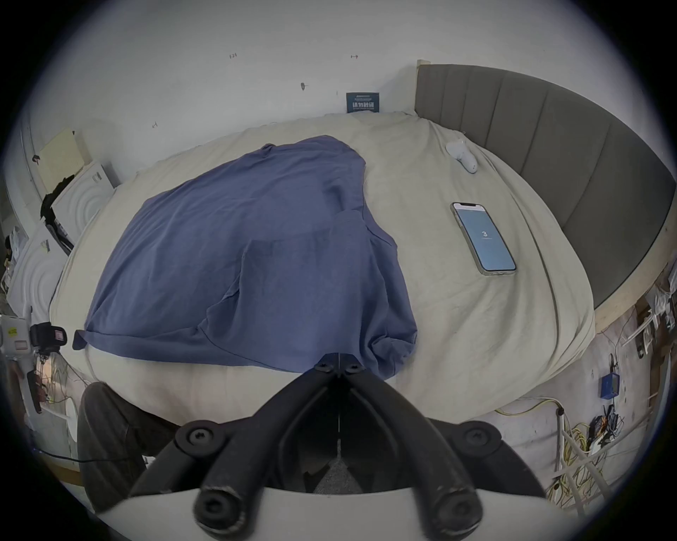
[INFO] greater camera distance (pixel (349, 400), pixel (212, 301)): pixel (212, 301)
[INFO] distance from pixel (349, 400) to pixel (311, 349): 4.6 inches
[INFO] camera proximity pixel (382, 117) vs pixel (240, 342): pixel (240, 342)
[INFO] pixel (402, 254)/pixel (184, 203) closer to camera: pixel (402, 254)
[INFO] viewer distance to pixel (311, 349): 7.4 inches
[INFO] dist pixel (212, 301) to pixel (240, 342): 2.9 inches
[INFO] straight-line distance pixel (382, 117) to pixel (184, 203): 31.4 inches
